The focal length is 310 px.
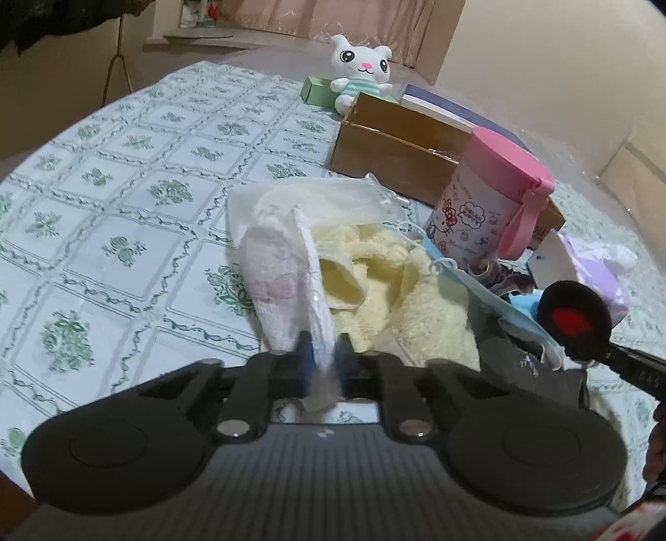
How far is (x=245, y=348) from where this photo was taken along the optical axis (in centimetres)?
18.9

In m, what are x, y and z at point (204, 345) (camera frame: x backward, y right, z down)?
(-0.182, -0.077, 0.052)

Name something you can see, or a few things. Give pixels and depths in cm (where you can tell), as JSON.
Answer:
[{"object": "yellow towel", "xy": [400, 299]}, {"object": "table", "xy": [104, 187], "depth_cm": 25.2}, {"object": "white cloth", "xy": [283, 283], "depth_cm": 15.7}]

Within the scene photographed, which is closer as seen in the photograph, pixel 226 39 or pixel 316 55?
pixel 316 55

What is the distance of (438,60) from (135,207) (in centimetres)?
153.7

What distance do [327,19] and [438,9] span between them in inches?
28.82

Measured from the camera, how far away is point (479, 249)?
259 mm

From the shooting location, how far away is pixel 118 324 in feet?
0.561

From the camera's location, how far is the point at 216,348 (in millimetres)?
183

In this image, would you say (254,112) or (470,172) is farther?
(254,112)

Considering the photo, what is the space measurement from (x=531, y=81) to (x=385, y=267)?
5.143 ft

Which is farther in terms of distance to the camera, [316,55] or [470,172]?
[316,55]

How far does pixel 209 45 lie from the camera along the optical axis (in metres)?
1.144

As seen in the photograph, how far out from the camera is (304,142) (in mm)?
418

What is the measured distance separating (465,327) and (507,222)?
10.3 centimetres

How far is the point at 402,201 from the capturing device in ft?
1.202

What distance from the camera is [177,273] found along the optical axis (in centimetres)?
21.2

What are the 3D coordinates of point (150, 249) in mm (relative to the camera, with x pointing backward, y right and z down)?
(-219, -139, -11)
